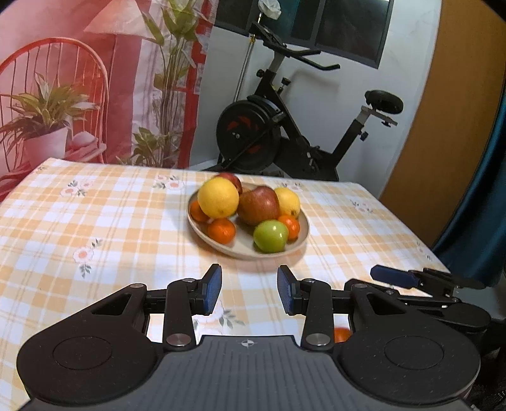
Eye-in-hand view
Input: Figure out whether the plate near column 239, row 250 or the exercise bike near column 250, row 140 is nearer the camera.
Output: plate
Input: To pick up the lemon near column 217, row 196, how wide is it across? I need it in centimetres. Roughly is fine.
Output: 5
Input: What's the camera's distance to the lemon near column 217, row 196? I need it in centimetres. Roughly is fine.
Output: 31
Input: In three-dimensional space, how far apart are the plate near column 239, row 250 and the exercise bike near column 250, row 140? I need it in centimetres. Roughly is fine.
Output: 120
